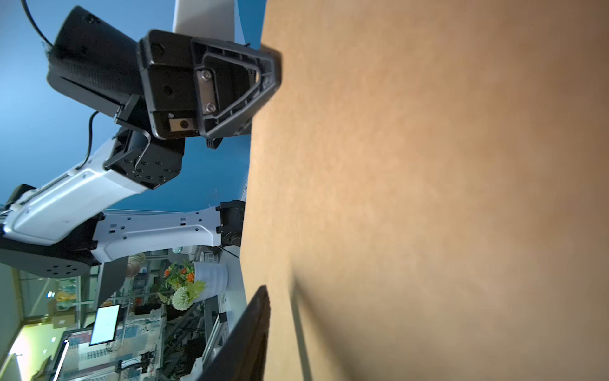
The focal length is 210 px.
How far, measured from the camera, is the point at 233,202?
449 millimetres

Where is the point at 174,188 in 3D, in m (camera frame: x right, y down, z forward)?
(-0.434, 0.032, 0.712)

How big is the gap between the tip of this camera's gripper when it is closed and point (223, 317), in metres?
0.843

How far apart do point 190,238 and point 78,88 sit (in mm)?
279

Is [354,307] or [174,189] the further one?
[174,189]

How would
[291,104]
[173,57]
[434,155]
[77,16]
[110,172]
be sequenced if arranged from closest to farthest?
[434,155] < [291,104] < [173,57] < [77,16] < [110,172]

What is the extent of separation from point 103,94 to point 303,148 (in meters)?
0.230

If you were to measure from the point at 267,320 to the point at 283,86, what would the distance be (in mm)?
103

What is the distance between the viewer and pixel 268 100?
129 mm

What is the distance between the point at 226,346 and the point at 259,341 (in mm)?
12

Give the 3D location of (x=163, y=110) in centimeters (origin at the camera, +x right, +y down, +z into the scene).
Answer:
(-9.8, -4.3, 14.7)

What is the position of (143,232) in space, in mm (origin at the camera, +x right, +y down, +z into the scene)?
(-282, 89, 372)

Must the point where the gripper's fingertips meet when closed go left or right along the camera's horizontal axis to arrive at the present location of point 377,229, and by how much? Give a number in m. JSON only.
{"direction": "right", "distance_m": 0.018}

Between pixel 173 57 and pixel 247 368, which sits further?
pixel 173 57

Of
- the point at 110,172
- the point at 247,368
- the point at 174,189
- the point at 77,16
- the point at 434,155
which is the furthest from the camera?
the point at 174,189

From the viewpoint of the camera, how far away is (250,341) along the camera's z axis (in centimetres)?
6.9

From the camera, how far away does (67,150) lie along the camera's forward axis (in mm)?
546

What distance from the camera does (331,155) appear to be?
0.071 meters

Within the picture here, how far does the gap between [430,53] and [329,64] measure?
37mm

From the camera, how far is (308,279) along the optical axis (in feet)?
0.295

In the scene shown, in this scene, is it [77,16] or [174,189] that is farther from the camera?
[174,189]

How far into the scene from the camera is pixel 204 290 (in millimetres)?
736

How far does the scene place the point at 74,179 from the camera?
263 millimetres

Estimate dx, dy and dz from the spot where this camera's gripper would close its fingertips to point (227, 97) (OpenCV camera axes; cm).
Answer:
(-5.4, -10.3, 5.4)

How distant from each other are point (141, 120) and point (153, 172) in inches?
2.57

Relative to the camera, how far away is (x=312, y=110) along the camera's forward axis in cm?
8.3

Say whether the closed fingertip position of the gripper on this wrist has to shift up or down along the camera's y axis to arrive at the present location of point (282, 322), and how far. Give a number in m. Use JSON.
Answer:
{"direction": "down", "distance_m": 0.018}
